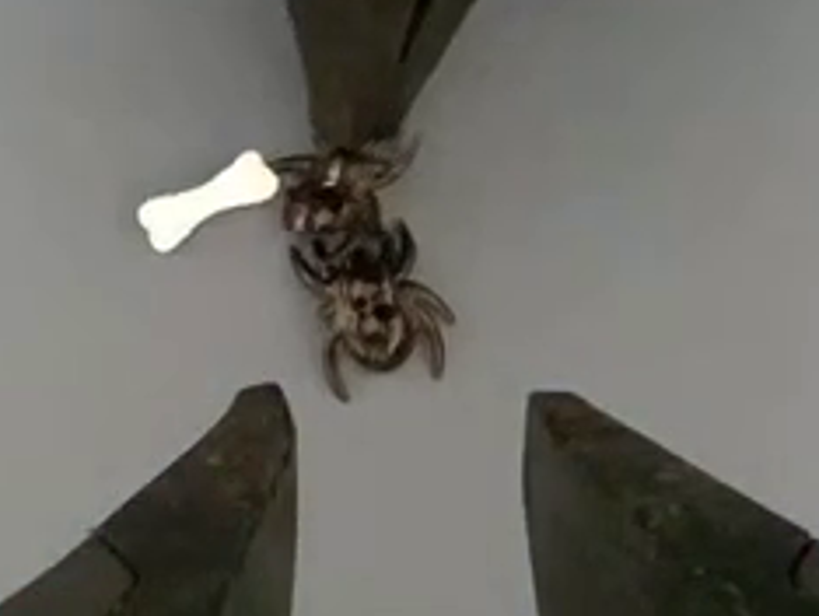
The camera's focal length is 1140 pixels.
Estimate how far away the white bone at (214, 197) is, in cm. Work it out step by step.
True size ~ 2.5 cm
Opposite edges: (148, 231), (270, 170)
Size in pixels = sqrt((270 - 148)**2 + (231 - 170)**2) = 136 px
Distance from the camera = focal length * true size / size in pixels = 1140 * 2.5 / 136 = 21.0 cm
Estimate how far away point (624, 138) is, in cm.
21.4
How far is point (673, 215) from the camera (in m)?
0.210
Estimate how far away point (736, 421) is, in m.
0.201
